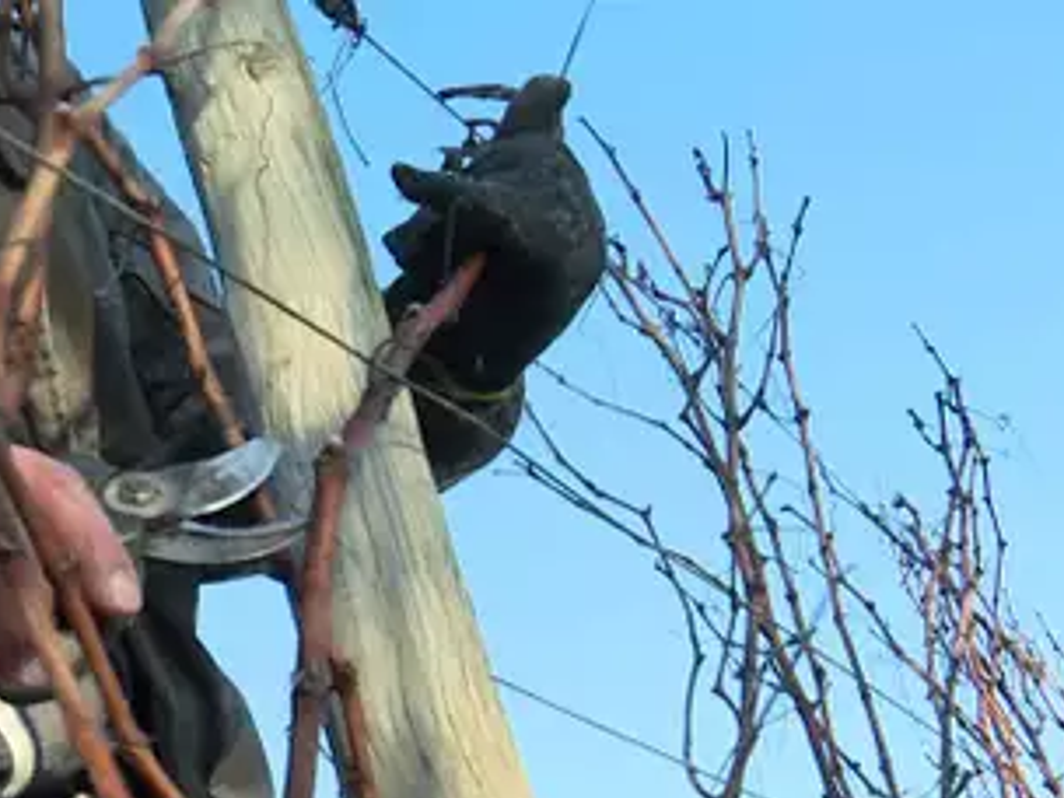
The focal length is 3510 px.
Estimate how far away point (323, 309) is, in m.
1.66
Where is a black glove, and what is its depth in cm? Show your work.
Position in the image: (516, 274)
Edges: (442, 481), (544, 75)
Size in the image = sqrt((544 - 442)^2 + (481 - 75)^2) = 419 px
Real size: about 18.5 cm
Depth = focal length * real size / size in the image = 3510 * 18.5 / 419 = 155.0 cm
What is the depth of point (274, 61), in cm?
174.6
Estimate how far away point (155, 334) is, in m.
1.69
